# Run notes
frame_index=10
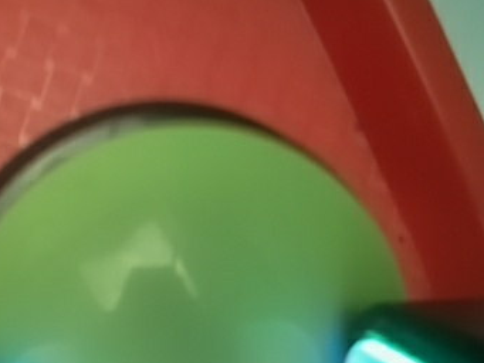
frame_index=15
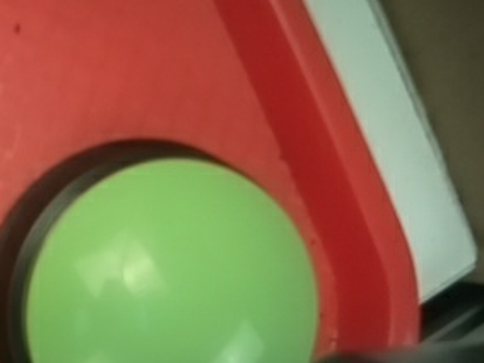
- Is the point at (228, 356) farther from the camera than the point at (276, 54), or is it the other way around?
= point at (276, 54)
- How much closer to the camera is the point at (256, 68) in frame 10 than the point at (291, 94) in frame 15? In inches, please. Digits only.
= 2.6
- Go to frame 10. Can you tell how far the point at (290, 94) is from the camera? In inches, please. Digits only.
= 4.3
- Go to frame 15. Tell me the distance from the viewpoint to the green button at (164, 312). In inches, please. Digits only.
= 4.8
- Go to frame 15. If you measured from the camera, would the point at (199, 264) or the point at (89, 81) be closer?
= point at (199, 264)
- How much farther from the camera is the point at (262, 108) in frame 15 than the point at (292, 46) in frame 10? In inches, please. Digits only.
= 2.7
